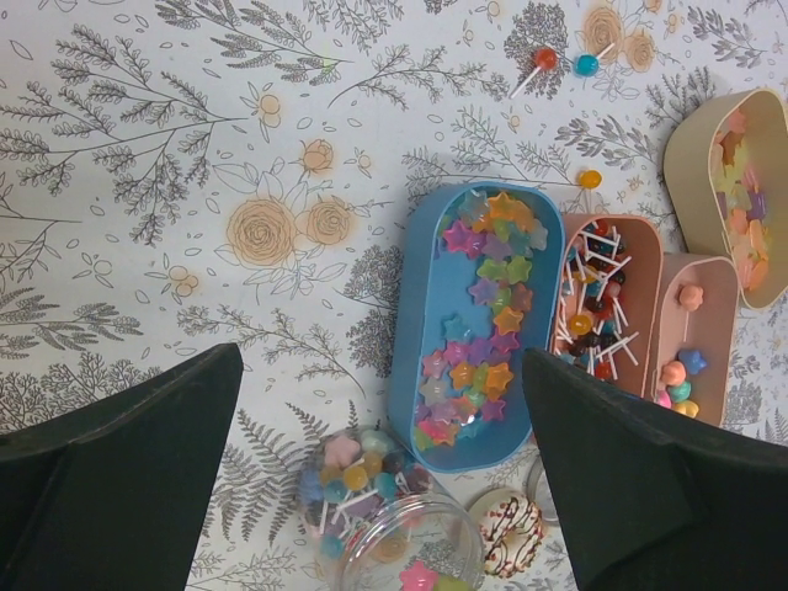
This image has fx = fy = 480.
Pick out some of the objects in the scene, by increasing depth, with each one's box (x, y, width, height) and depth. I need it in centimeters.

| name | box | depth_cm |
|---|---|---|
| star-shaped bead | [443, 220, 29, 32] | 32.2 |
| star-shaped bead | [481, 234, 31, 27] | 32.5 |
| blue plastic container | [388, 181, 177, 292] | 32.9 |
| star-shaped bead | [476, 259, 31, 22] | 33.6 |
| star-shaped bead | [443, 314, 30, 28] | 33.8 |
| star-shaped bead | [507, 255, 26, 29] | 33.9 |
| star-shaped bead | [422, 350, 25, 28] | 34.0 |
| star-shaped bead | [468, 277, 31, 28] | 34.0 |
| star-shaped bead | [419, 377, 29, 29] | 34.2 |
| star-shaped bead | [510, 283, 23, 30] | 34.3 |
| star-shaped bead | [443, 341, 25, 26] | 34.5 |
| star-shaped bead | [494, 307, 31, 28] | 34.8 |
| star-shaped bead | [449, 362, 26, 30] | 35.0 |
| star-shaped bead | [468, 337, 24, 29] | 35.0 |
| star-shaped bead | [490, 330, 30, 23] | 35.4 |
| star-shaped bead | [481, 400, 25, 21] | 36.2 |
| brown plastic container | [563, 214, 99, 182] | 36.4 |
| toy donut | [479, 490, 64, 89] | 36.9 |
| brown plastic container | [664, 89, 124, 220] | 37.7 |
| brown plastic container | [645, 254, 94, 172] | 43.0 |

